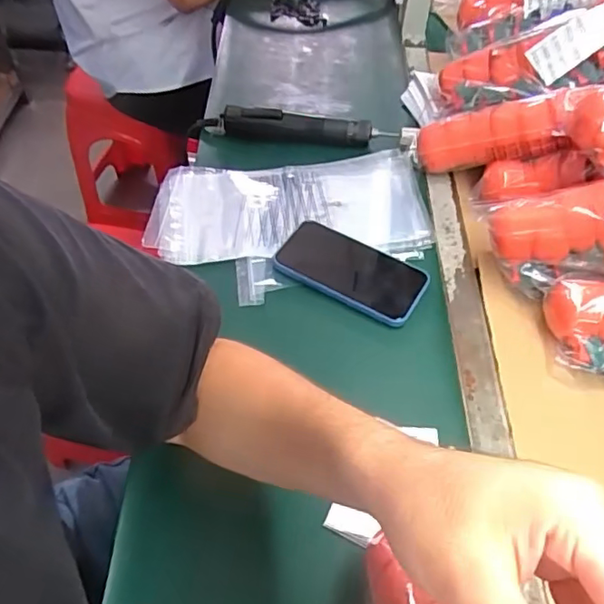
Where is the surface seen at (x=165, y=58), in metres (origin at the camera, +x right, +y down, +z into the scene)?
(-0.280, -0.499, 1.158)

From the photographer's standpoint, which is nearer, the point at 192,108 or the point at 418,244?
the point at 418,244

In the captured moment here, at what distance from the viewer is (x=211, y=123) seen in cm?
77.2

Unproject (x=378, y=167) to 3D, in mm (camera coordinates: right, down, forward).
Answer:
(100, -175, 736)

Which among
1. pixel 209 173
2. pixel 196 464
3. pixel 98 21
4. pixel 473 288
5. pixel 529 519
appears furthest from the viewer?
pixel 98 21

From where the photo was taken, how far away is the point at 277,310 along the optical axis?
604mm

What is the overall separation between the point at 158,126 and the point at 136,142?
99mm

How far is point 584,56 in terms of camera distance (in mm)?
656

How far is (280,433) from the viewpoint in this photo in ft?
1.121

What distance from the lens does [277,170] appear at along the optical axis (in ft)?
2.403

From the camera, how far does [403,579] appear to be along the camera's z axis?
369mm

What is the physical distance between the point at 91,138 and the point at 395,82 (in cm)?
89.6

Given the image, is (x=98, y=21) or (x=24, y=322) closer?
(x=24, y=322)

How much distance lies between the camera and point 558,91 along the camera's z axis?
637mm

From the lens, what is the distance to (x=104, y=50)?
1.160m

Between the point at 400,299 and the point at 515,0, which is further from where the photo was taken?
the point at 515,0

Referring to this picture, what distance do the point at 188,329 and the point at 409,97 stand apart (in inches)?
22.45

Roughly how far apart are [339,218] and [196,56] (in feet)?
2.179

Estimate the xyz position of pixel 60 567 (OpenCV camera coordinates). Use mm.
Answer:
(-150, 165, 352)

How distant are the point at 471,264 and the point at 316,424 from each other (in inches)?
15.60

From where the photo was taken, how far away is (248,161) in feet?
2.439

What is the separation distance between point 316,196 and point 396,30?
43.6 cm

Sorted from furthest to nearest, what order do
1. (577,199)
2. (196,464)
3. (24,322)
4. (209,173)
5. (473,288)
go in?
1. (209,173)
2. (473,288)
3. (577,199)
4. (196,464)
5. (24,322)
